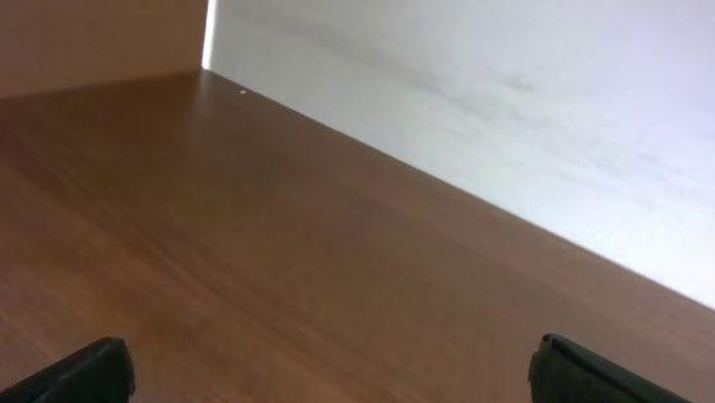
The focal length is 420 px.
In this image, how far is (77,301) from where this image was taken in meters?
0.28

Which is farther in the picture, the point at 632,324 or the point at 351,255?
the point at 632,324

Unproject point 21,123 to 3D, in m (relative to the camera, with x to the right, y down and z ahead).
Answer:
(-0.370, -0.086, 0.436)

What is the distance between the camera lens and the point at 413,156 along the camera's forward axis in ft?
2.17

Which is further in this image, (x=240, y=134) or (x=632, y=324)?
(x=240, y=134)

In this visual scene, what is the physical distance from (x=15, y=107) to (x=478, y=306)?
55.7cm

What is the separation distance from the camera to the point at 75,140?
438 mm

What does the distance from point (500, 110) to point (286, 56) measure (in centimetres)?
35.4

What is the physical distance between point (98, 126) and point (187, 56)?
27.7 cm

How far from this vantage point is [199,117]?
0.58 m

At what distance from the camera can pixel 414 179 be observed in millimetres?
622

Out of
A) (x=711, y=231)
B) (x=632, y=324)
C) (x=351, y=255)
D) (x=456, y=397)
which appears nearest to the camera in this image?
(x=456, y=397)

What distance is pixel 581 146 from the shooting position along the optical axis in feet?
1.84

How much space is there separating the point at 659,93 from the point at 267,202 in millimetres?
480

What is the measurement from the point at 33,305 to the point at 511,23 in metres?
0.58

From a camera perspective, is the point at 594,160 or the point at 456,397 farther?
the point at 594,160

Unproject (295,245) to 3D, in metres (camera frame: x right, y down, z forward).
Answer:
(-0.062, 0.043, 0.404)

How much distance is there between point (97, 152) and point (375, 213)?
1.043ft

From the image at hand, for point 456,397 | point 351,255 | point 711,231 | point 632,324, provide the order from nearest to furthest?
point 456,397, point 351,255, point 632,324, point 711,231

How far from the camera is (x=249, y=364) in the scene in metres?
0.28

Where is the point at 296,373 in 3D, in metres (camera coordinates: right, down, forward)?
(-0.043, 0.121, 0.287)

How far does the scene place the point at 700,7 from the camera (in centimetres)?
46.7

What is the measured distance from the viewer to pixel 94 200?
1.215 feet
